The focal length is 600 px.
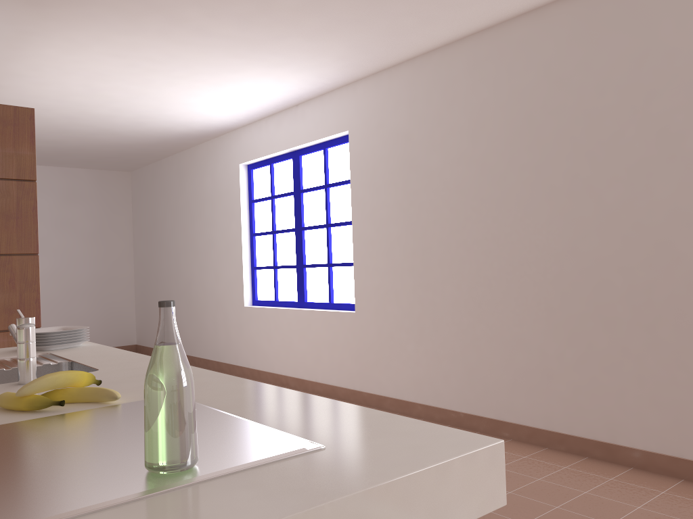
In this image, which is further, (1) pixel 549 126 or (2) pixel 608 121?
(1) pixel 549 126

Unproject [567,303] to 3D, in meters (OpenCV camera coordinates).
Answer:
(1.22, 0.24, 3.30)

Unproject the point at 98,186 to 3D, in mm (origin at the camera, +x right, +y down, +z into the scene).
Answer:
(-3330, -977, 8057)

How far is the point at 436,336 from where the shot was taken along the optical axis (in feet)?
13.3

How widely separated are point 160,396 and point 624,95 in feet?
9.73

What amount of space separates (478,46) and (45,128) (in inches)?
165

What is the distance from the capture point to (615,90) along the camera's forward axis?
121 inches

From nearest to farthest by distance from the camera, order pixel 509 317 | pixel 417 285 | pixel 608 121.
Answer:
pixel 608 121
pixel 509 317
pixel 417 285

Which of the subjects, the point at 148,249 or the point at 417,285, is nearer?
the point at 417,285

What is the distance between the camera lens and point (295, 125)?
5.27 m

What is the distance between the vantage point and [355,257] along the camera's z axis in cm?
468

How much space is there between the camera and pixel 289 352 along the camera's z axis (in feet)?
17.7

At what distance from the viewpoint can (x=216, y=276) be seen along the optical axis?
21.2 feet

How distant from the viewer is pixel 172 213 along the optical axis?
23.9 feet

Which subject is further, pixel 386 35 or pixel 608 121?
pixel 386 35

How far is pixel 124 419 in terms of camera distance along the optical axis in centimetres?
111

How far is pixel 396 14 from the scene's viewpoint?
3418mm

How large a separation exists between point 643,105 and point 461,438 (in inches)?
103

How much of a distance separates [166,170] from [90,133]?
1.47m

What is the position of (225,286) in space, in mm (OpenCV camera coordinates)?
(-1270, 288, 6308)

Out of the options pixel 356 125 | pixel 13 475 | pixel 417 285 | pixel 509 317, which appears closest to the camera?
pixel 13 475

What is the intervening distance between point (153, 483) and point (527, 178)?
310 centimetres

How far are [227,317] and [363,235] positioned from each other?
2.32 m
